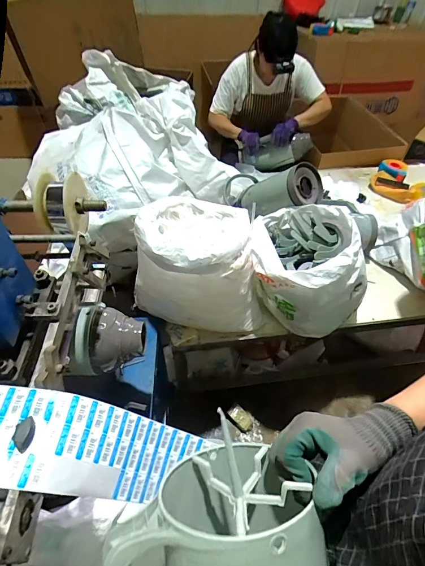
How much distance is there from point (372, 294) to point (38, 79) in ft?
7.616

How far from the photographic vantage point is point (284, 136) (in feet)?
5.685

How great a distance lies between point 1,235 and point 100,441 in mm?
306

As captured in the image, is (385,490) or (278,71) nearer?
(385,490)

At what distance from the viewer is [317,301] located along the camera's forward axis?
0.984m

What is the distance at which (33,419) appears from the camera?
40.3 cm

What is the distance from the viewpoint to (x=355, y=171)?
1823 millimetres

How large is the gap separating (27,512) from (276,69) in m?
1.859

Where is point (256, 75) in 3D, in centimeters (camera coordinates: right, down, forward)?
(21.9, -103.7, 162.5)

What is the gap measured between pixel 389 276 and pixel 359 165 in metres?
0.939

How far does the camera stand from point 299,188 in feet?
3.924

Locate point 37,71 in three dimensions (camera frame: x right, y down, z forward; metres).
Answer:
(-1.088, -1.312, 2.018)

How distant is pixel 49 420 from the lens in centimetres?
40.6

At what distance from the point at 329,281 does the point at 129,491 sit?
71.1cm

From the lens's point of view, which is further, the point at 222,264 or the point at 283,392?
the point at 283,392

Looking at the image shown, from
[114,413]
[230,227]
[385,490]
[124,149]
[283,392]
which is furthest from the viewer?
[283,392]

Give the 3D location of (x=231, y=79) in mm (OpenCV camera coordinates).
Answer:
(101, -1080, 1731)

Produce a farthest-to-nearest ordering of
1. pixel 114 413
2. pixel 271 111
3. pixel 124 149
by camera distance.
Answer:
pixel 271 111
pixel 124 149
pixel 114 413

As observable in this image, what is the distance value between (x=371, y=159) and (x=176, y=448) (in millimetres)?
1988

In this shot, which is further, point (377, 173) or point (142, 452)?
point (377, 173)

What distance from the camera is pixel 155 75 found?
1939mm

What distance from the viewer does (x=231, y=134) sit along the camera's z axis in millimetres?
1820

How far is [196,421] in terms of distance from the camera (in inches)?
61.07
